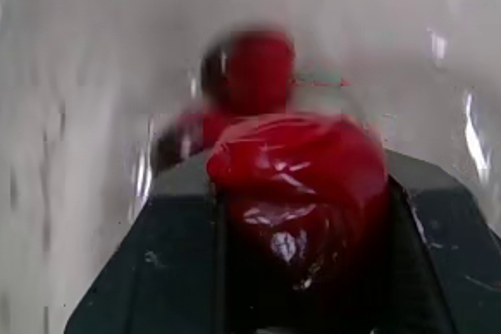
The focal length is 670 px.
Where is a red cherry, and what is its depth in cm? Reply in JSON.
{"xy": [248, 66], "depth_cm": 21.7}
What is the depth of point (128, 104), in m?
0.23
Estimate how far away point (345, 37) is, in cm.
24.4
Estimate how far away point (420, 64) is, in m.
0.23
